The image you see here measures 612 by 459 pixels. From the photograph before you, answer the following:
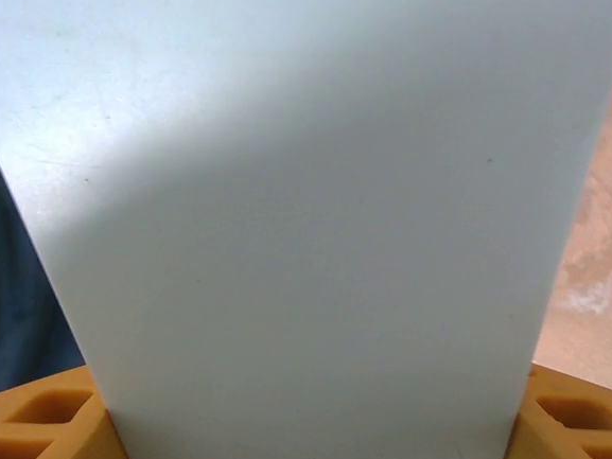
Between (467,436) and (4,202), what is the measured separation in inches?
10.84

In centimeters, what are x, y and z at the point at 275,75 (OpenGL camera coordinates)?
(-0.3, 1.6, -4.2)

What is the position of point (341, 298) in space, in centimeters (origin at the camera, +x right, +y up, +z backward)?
(0.5, -0.9, -5.3)

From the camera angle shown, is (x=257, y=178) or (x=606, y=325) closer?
(x=257, y=178)

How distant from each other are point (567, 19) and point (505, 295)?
0.032m

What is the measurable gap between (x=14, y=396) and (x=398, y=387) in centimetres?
6.2

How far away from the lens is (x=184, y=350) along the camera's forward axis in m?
0.058

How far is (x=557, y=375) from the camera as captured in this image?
0.244ft

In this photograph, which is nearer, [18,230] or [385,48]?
[385,48]

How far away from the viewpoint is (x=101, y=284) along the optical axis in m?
0.054

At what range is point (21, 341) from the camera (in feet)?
0.801

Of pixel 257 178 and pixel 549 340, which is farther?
pixel 549 340

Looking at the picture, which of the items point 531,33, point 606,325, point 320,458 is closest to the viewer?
point 531,33

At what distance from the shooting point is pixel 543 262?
50 millimetres

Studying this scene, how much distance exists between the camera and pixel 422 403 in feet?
0.198

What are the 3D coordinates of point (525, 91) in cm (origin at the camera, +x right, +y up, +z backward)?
(2.3, 1.4, -4.2)

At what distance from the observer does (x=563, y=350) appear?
0.631ft

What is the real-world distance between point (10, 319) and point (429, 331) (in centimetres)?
26.5

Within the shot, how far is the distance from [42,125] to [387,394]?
0.183ft

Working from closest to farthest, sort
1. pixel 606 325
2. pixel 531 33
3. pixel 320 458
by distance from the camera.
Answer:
pixel 531 33 < pixel 320 458 < pixel 606 325

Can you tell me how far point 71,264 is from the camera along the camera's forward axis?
53 mm

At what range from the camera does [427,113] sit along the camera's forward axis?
0.043 m

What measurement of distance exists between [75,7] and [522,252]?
5.5 cm
